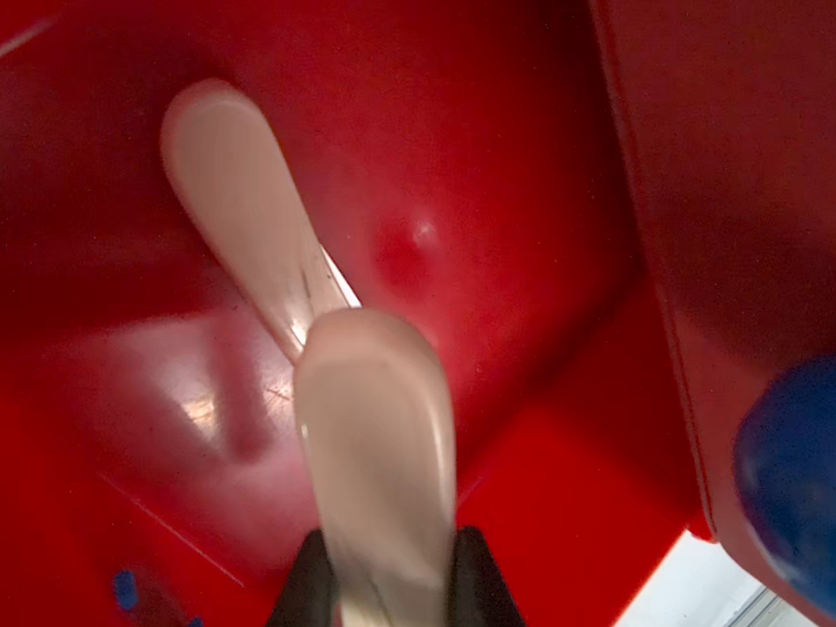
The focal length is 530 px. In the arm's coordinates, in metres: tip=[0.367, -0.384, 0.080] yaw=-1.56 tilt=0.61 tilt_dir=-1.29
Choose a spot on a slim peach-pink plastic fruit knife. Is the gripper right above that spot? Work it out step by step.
Slim peach-pink plastic fruit knife: at (373, 471)
Going straight down, the gripper lands at: (370, 548)
Error right in the image ~ -0.005 m
Error up in the image ~ 0.023 m
Image right, in the arm's axes = (cos(yaw), sin(yaw)) = (cos(-1.56), sin(-1.56)) = (0.011, -1.000)
Image up, in the arm's axes = (-sin(yaw), cos(yaw)) = (1.000, 0.011)
Move = error right * image right + error up * image up = -0.005 * (0.011, -1.000) + 0.023 * (1.000, 0.011) = (0.023, 0.005) m
New position = tip + move = (0.367, -0.384) + (0.023, 0.005) = (0.390, -0.379) m
Distance to move = sqrt(0.023**2 + 0.005**2) = 0.024 m
Lined up (within 0.02 m)? 0.024 >= 0.02, so no
